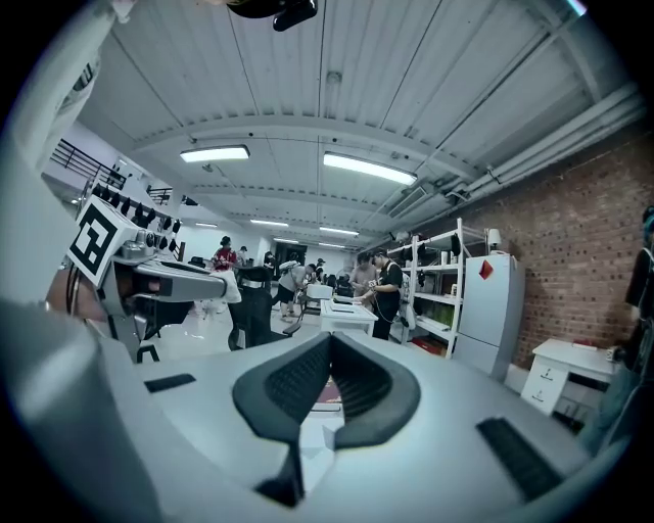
depth of the point at 292,227
(A) 8.55 m (B) 4.51 m
-> B
Estimate depth: the point at 414,252.
(A) 0.54 m (B) 1.47 m (C) 2.42 m (D) 0.89 m
-> C
What is the distance between the camera and the point at 345,182?
(A) 11.12 m (B) 5.52 m (C) 22.40 m (D) 2.74 m
-> D
Hey, which is nearer the camera, the point at 244,229 or the point at 435,336?
(A) the point at 244,229 (B) the point at 435,336
-> B
Which is more close to camera, the point at 289,268 or the point at 308,222?
(A) the point at 289,268 (B) the point at 308,222
-> A
how far apart the point at 435,336 and the point at 289,268
(A) 3.14 m (B) 0.69 m (C) 0.32 m (D) 1.47 m
-> A
